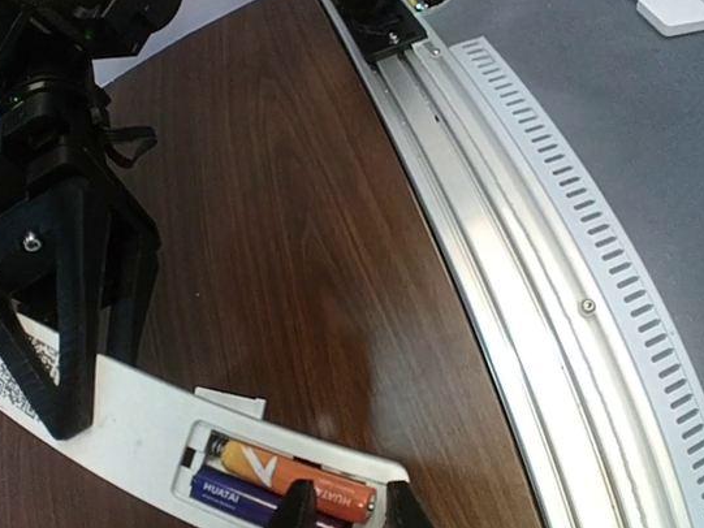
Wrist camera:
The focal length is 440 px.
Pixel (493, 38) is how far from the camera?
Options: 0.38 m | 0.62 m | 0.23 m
0.38 m
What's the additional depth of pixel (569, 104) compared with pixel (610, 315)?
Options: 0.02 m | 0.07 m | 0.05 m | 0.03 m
0.07 m
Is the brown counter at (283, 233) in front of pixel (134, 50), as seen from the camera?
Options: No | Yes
No
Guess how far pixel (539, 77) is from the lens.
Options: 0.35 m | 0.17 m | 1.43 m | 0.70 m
0.35 m
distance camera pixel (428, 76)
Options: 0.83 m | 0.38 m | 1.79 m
0.38 m
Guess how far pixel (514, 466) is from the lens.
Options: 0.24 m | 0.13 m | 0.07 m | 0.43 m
0.24 m
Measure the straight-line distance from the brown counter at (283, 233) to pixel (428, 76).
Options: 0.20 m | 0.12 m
0.20 m
